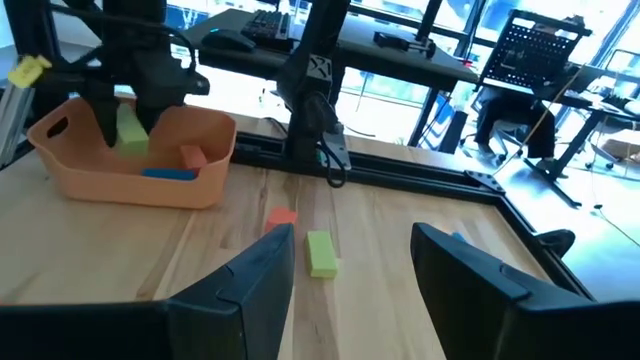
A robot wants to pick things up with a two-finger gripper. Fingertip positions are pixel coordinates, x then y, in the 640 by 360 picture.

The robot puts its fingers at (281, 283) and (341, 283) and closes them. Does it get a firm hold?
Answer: No

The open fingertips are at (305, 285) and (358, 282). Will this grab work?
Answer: No

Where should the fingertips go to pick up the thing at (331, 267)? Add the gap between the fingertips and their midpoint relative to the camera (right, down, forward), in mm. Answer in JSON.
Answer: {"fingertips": [[297, 255], [339, 257]], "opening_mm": 51, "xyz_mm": [-10, 89, 386]}

